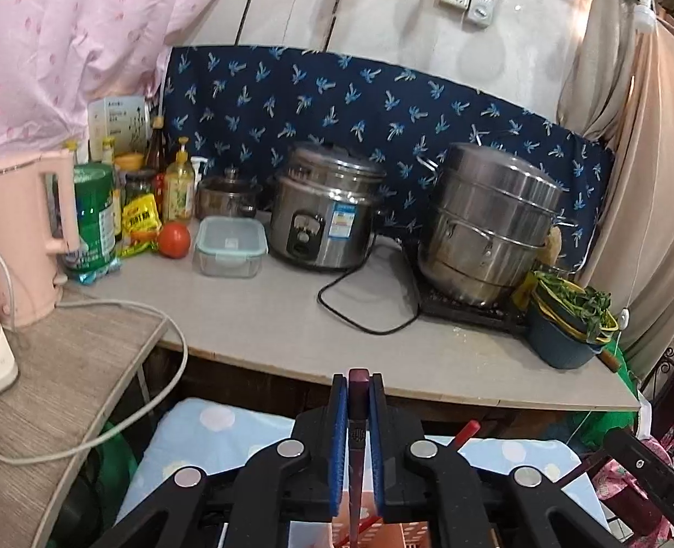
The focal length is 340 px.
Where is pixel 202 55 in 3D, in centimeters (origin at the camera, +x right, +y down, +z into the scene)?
(-40.6, -65.1, 78.4)

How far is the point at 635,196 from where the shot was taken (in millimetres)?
716

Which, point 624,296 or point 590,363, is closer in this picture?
point 590,363

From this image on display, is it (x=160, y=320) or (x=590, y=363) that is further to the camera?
(x=590, y=363)

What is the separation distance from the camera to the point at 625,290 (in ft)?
2.731

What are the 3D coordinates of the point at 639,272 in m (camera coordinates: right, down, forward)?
(1.062, -0.028, 0.825)

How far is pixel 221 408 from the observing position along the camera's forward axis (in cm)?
42.9

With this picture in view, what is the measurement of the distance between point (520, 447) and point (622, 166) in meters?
0.913

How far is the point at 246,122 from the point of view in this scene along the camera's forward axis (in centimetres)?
89.5

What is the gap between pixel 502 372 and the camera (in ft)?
1.872

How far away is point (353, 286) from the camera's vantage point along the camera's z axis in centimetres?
74.8

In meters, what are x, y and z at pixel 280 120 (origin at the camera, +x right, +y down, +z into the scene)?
(-0.165, -0.440, 0.883)

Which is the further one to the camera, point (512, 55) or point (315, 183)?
point (512, 55)

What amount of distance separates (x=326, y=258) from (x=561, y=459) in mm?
622

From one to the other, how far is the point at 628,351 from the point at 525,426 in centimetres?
75.4

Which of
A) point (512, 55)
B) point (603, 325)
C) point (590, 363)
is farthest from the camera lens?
point (512, 55)

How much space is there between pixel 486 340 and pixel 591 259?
0.570m

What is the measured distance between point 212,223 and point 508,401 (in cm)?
70.9

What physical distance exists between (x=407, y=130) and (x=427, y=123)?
0.063m

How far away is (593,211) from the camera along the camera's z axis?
83.2 cm

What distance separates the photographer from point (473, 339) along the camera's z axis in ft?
2.171

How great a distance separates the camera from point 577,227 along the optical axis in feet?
2.769

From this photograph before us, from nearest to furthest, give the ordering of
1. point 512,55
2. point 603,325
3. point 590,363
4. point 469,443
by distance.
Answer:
point 469,443
point 603,325
point 590,363
point 512,55
